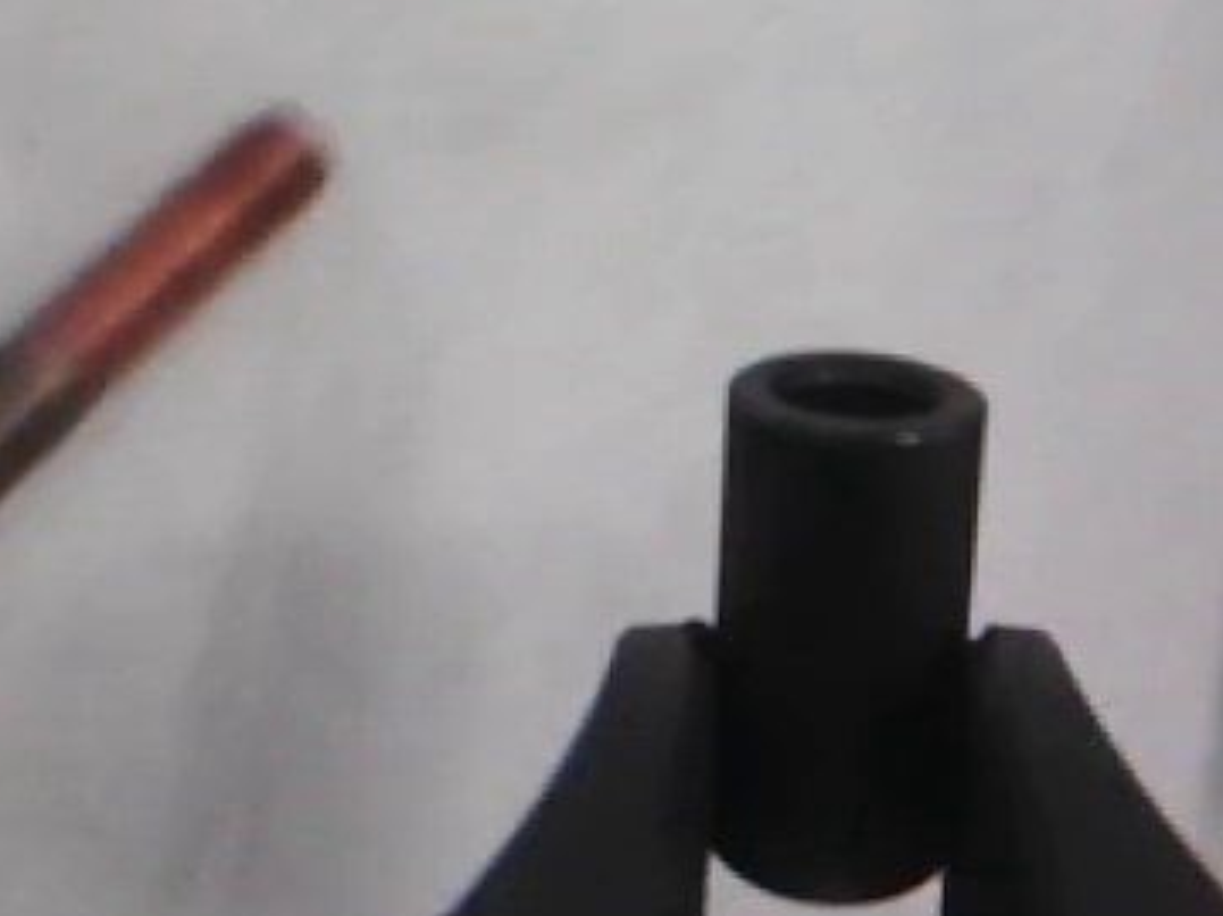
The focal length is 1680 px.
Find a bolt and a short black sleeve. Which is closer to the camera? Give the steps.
Bolt: at (11, 420), depth: about 13.4 cm
Short black sleeve: at (856, 485), depth: about 10.4 cm
Compare the depths: 10.4 < 13.4
Closer: short black sleeve
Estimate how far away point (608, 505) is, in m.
0.170
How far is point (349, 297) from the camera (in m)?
0.151
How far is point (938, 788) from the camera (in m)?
0.106
